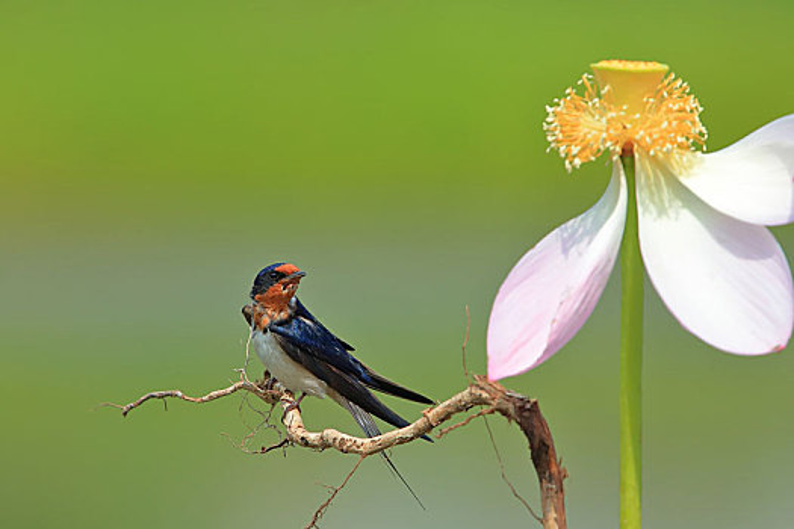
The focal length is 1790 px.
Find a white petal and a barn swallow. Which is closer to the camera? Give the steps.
White petal: pixel (555, 286), depth ≈ 88.9 cm
Barn swallow: pixel (315, 354), depth ≈ 120.2 cm
Compare the depths: 88.9 < 120.2
Answer: white petal
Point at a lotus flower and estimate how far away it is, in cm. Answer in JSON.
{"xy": [672, 224], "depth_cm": 90.2}
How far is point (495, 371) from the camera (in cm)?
87.4
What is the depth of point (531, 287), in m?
0.90
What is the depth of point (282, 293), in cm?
125.8
